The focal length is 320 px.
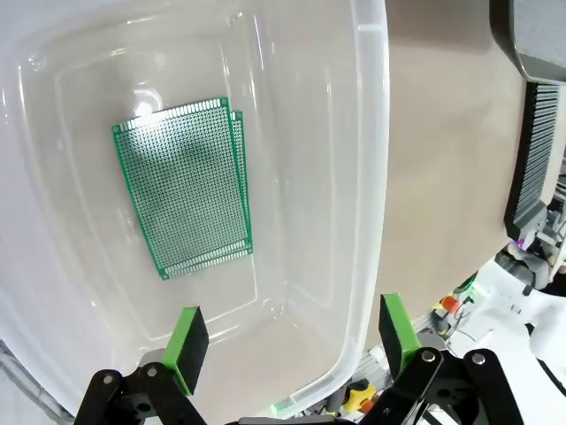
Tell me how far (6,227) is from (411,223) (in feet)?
1.362

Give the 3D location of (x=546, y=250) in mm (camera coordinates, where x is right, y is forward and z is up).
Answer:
(2561, 2363, -320)

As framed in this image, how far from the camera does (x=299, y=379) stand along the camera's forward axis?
0.266 m

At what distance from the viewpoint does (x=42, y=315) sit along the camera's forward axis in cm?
19.8

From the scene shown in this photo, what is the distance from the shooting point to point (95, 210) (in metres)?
0.195

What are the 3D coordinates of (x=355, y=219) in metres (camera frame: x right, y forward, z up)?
(0.044, 0.195, -0.001)

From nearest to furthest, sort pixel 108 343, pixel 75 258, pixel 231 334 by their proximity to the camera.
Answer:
pixel 75 258 → pixel 108 343 → pixel 231 334

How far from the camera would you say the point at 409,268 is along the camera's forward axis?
1.392 feet

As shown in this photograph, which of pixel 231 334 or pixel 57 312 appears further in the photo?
pixel 231 334

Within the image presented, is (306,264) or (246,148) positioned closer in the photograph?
(246,148)

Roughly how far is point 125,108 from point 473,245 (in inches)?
22.72

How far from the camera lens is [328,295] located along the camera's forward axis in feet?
0.840

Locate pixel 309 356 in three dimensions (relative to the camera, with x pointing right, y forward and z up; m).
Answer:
(0.024, 0.284, -0.132)

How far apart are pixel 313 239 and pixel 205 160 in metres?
0.103

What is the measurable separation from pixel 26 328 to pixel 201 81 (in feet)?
0.602

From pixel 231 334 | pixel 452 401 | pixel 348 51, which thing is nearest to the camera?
pixel 452 401

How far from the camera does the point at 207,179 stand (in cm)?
22.7

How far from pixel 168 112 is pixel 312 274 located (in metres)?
0.173

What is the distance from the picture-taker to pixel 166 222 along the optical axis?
226 mm

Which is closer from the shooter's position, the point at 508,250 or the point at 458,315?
the point at 458,315

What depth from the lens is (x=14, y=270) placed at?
0.574ft

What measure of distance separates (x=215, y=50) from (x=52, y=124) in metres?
0.117

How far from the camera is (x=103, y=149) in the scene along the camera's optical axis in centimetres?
18.2
